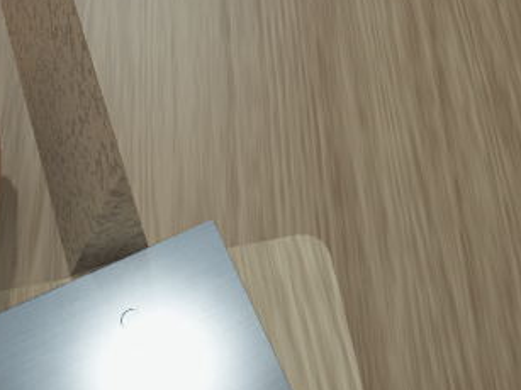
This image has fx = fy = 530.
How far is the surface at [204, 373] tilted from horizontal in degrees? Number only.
0
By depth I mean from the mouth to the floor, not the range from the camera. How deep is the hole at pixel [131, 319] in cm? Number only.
0.6
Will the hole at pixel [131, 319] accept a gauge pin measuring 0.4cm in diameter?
Yes.
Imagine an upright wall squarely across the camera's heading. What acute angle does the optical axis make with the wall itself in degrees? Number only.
17
